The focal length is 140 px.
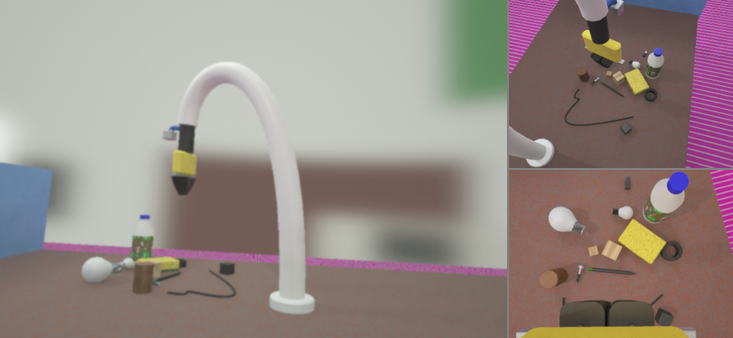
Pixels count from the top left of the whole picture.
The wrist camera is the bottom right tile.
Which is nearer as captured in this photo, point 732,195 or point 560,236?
point 560,236

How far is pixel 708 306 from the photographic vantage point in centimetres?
36.3

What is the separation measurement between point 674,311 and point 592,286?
0.728 ft

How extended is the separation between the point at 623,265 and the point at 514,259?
0.918ft

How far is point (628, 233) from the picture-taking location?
1.093 feet

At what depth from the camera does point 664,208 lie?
0.844 ft

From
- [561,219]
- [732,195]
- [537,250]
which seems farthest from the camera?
[732,195]

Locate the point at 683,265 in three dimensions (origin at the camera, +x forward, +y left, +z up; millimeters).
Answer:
(363, -163, -30)

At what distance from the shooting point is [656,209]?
10.84 inches

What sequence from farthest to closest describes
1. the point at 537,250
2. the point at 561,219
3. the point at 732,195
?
the point at 732,195 > the point at 537,250 > the point at 561,219

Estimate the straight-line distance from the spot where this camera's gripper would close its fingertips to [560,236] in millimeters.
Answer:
279

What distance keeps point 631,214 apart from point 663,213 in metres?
0.085

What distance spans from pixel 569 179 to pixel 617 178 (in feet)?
0.411

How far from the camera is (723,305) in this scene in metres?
0.364

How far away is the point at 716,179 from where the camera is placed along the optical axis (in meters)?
0.992

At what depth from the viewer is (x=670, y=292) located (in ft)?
1.186

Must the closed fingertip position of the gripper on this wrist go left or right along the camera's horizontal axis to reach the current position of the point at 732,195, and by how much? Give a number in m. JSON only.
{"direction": "right", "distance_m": 0.804}

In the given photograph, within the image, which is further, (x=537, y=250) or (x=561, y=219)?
(x=537, y=250)

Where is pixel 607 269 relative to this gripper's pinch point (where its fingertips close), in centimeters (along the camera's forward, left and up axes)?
(21.4, 2.4, 2.0)

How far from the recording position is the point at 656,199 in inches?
10.03

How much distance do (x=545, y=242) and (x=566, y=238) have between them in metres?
0.054

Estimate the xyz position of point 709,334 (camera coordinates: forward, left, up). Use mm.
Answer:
(361, -230, -208)

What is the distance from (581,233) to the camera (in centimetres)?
32.2

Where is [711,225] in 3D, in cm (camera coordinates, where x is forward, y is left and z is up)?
(36.7, -23.7, 7.4)

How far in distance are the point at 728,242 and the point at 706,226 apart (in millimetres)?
71
